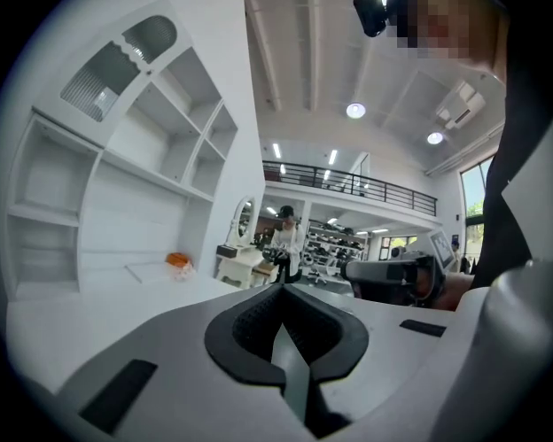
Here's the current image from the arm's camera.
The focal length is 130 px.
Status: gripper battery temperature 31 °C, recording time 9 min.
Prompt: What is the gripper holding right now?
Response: Nothing that can be seen.

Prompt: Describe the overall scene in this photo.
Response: This is a wide fisheye view of a large, bright room with a white desk and shelving unit on the left. A person in a light top and dark headwear stands in the background near a white vanity table with a mirror, below an upper level with a dark railing. Another person in dark clothing is close to the camera on the right, with a device near their hand.

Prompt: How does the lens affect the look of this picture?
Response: The wide fisheye lens bends straight lines and leaves the corners dark.

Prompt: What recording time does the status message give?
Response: The recording time given is 9 min.

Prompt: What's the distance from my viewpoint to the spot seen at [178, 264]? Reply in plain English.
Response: Measured from the camera, the spot seen at [178, 264] is 764mm away.

